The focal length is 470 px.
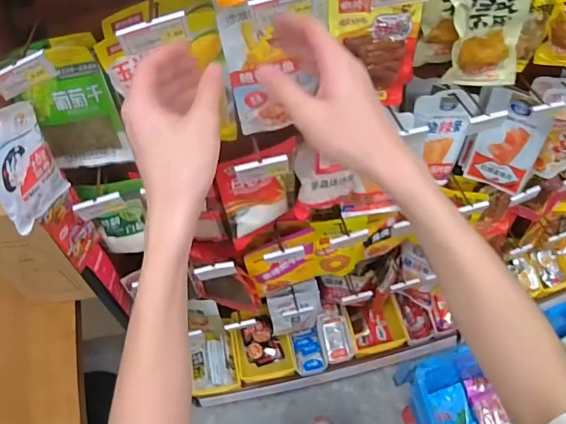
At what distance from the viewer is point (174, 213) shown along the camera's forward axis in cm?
32.5

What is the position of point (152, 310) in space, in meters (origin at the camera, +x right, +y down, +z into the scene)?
(-0.096, 0.073, 0.330)

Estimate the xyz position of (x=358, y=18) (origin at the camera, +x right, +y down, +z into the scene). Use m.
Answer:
(0.104, -0.260, 0.582)

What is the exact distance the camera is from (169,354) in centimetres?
34.0

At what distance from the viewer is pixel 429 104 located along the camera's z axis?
83.9 cm

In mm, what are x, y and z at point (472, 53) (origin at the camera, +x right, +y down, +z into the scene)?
(300, -247, 657)

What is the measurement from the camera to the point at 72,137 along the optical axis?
26.68 inches

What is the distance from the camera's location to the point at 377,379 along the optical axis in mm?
1530

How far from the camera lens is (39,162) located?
586 mm

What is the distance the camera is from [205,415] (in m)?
1.472

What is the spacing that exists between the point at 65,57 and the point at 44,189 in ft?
0.625

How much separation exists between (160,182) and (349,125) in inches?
5.65

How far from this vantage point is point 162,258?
328 millimetres

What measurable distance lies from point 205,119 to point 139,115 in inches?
1.99

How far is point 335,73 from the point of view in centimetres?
34.0

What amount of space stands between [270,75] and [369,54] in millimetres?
323
